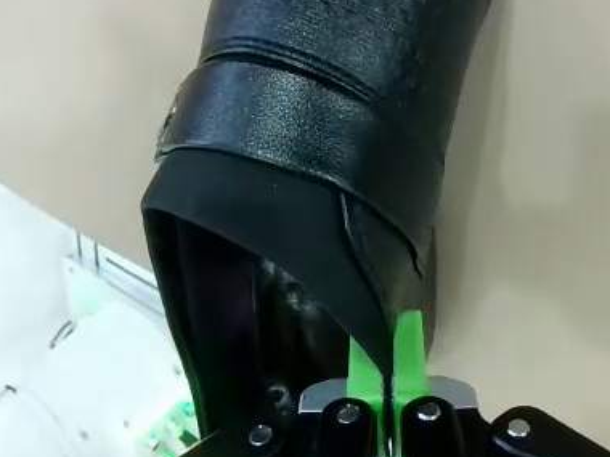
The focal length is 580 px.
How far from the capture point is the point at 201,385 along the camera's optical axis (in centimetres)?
15.6

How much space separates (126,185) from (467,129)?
0.190 meters

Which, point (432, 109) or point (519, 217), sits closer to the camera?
point (432, 109)

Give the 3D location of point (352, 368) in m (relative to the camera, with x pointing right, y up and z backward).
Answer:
(0.009, -0.029, -0.120)

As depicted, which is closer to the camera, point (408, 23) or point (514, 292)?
point (408, 23)

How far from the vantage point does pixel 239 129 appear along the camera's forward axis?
4.70 inches

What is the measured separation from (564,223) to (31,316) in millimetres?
1820

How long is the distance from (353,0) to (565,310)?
5.64 inches

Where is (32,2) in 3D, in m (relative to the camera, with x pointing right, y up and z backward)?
(-0.161, 0.125, -0.295)

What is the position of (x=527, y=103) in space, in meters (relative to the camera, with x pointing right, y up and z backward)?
(0.073, 0.041, -0.179)

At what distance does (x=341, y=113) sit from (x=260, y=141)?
1.8 centimetres

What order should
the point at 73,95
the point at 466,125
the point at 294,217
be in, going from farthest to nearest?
the point at 73,95
the point at 466,125
the point at 294,217

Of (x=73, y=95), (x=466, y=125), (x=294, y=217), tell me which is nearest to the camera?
(x=294, y=217)

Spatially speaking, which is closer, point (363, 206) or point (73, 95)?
point (363, 206)

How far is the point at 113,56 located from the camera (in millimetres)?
274

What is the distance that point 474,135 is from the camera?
19.4cm

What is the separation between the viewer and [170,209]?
12.2 cm

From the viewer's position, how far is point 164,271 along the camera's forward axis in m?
0.146

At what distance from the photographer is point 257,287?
157 millimetres

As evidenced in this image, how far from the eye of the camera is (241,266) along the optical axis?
0.154m

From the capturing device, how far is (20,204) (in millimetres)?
1581

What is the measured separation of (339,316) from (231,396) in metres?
0.059

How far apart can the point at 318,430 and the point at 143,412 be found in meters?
0.476
